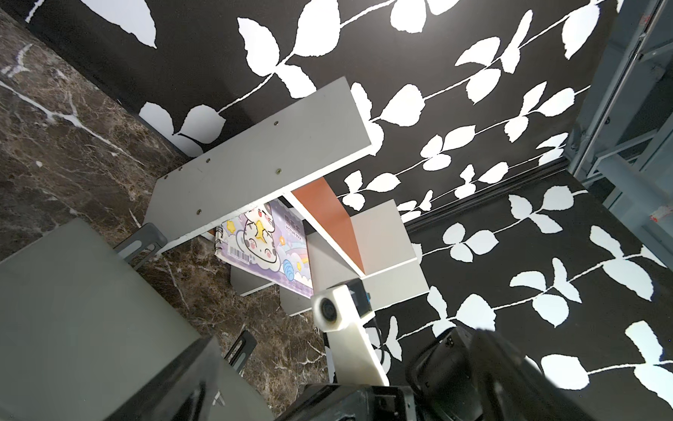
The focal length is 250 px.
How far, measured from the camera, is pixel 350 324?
20.8 cm

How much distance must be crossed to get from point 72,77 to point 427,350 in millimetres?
572

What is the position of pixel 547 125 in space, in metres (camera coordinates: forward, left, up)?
(0.719, -0.608, 0.229)

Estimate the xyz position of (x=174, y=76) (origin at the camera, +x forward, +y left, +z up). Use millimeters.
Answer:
(446, 287, 223)

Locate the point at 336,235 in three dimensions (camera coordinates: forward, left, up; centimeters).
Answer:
(44.0, -0.1, -4.0)

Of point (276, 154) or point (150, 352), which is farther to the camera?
point (276, 154)

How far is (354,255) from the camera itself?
52.3 centimetres

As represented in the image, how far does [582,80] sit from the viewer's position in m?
0.622

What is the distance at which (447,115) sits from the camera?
2.043 feet

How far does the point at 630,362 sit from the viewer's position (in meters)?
0.596

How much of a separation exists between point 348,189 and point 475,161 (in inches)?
15.87

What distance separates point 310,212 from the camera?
354 millimetres

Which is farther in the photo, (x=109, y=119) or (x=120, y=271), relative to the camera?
(x=109, y=119)

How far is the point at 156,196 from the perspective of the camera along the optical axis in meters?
0.412

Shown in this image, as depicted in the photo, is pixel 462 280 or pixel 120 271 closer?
pixel 120 271

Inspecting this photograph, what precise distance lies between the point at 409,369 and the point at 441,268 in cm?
68.9

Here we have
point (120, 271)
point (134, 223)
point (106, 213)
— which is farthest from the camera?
point (134, 223)

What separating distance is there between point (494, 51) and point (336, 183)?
1.509 feet

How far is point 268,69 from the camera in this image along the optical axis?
46.8 centimetres

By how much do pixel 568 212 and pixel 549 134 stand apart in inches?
9.35

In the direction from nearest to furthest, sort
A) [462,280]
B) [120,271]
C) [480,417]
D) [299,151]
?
[480,417], [120,271], [299,151], [462,280]

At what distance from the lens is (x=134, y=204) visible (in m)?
0.388

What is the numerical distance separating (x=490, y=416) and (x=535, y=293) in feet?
2.757
